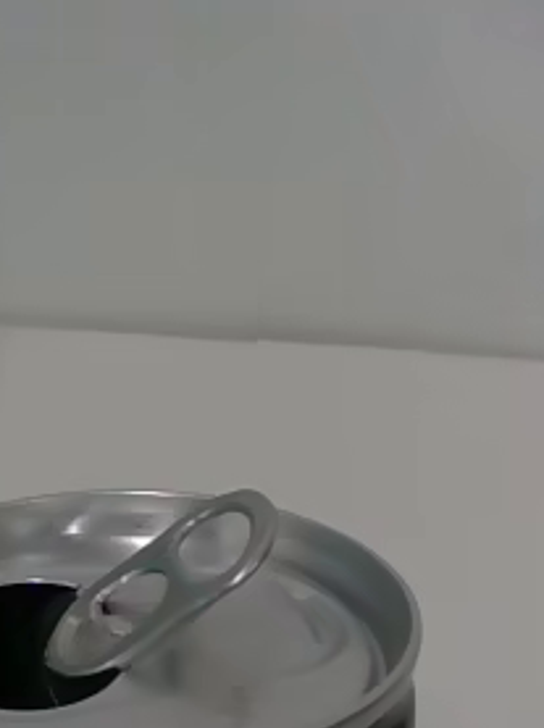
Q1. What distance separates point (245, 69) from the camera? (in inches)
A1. 12.3 inches

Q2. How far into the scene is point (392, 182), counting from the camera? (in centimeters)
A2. 33.4 centimeters

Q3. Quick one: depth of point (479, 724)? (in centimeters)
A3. 22.5 centimeters

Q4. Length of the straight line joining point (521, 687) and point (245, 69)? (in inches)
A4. 7.3 inches

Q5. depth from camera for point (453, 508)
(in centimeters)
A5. 29.1 centimeters

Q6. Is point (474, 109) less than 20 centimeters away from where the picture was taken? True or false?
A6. false

